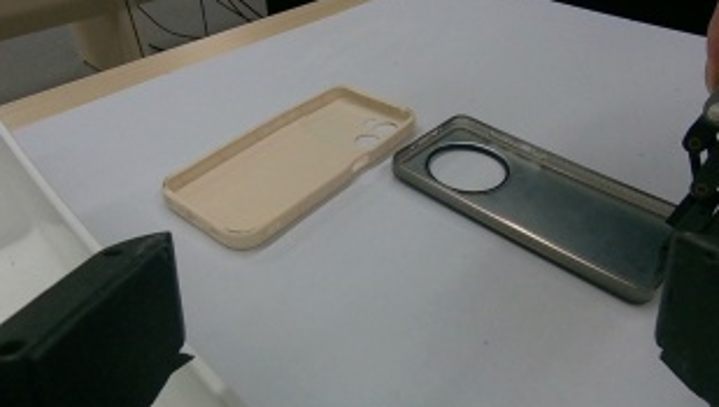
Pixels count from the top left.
Input: does the spot at pixel x=50, y=1 exceed 30 in in distance from the camera
True or false?
Output: true
Input: between the spot at pixel x=275, y=61 and the spot at pixel x=401, y=291 which is further from camera
Output: spot at pixel x=275, y=61
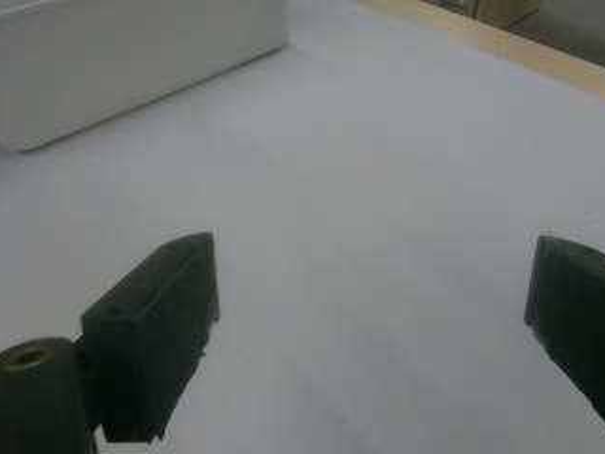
Input: does the spot at pixel x=513, y=67 exceed 33 in in distance from the camera
True or false?
Output: false
Input: between the spot at pixel x=69, y=241 and the spot at pixel x=188, y=409 which is further from camera
Output: spot at pixel x=69, y=241
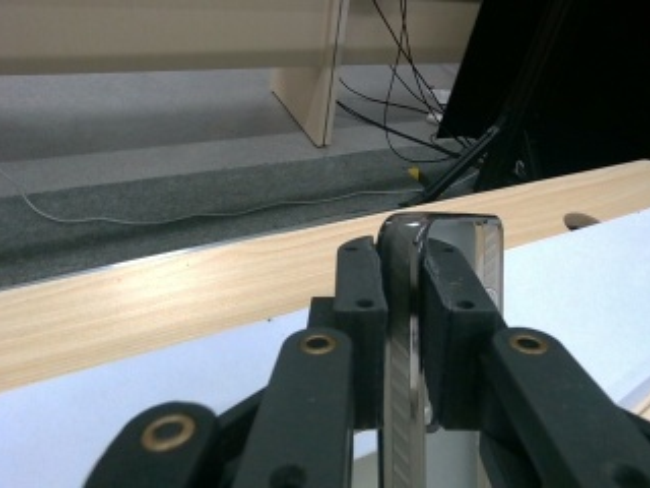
Input: does the spot at pixel x=340, y=413 exceed 1 in in distance from the camera
True or false?
Output: true
Input: between the spot at pixel x=177, y=127 and the spot at pixel x=68, y=397 which is further from camera
Output: spot at pixel x=177, y=127
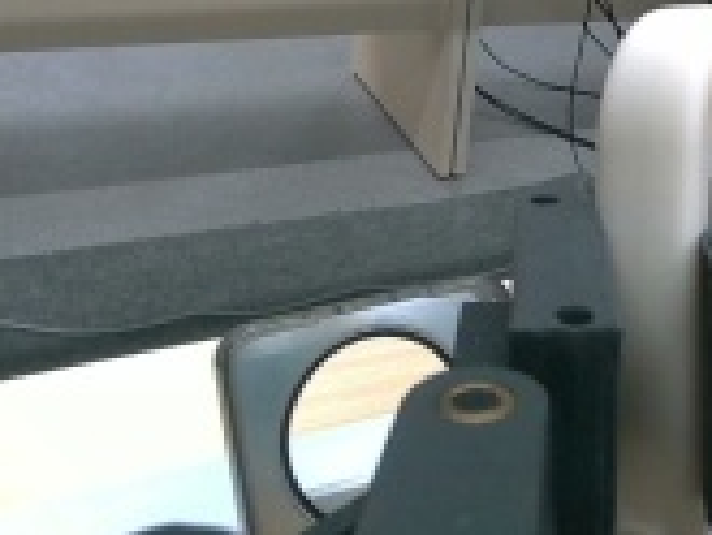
Input: does the spot at pixel x=671, y=135 exceed 2 in in distance from the camera
True or false?
Output: true
Input: between the spot at pixel x=563, y=256 and the spot at pixel x=174, y=222 which is further from camera
Output: spot at pixel x=174, y=222
